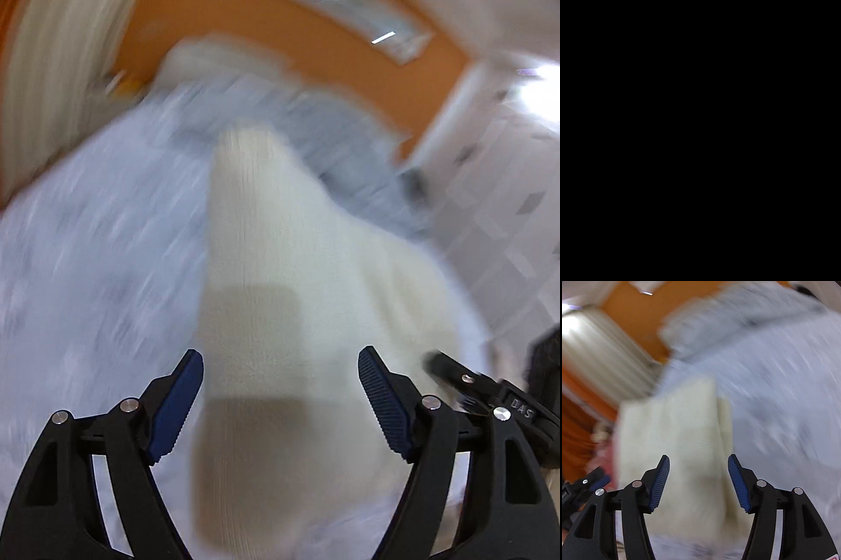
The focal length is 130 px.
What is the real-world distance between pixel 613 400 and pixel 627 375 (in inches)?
18.57

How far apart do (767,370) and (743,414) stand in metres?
0.214

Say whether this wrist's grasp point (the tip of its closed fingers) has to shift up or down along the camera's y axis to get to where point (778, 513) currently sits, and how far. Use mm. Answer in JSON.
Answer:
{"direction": "down", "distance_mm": 131}

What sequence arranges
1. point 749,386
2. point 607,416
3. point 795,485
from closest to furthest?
1. point 795,485
2. point 749,386
3. point 607,416

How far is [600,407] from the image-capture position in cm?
108.7

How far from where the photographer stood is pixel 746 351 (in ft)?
1.973

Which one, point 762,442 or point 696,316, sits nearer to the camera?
point 762,442

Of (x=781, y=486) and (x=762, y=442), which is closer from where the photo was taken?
(x=781, y=486)

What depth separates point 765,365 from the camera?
450 millimetres

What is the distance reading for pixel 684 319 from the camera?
133.9cm

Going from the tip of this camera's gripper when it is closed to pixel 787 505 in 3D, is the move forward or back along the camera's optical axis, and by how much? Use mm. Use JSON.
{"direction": "back", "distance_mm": 69}

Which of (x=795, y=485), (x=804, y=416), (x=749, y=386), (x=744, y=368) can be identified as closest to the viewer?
(x=795, y=485)

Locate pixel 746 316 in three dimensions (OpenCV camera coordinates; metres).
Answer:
(0.317, -0.724, 0.679)

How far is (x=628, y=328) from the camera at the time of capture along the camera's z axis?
1593mm

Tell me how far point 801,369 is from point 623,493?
517 mm

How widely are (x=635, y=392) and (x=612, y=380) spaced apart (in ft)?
1.193

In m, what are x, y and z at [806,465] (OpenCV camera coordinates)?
(0.214, 0.089, 0.195)

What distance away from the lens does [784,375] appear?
368 millimetres

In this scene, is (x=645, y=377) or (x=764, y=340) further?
(x=645, y=377)

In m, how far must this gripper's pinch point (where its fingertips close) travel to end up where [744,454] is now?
0.211

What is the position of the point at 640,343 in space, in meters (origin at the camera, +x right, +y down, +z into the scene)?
(-1.042, -1.354, 1.860)

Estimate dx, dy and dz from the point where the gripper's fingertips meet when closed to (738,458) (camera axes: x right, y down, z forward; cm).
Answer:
(9.4, 5.1, 17.8)

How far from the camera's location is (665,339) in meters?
1.554

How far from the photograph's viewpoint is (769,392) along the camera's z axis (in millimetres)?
366

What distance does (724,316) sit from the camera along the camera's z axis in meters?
0.959

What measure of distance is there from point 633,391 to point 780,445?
171.2 centimetres

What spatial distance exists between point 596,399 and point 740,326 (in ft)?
4.801
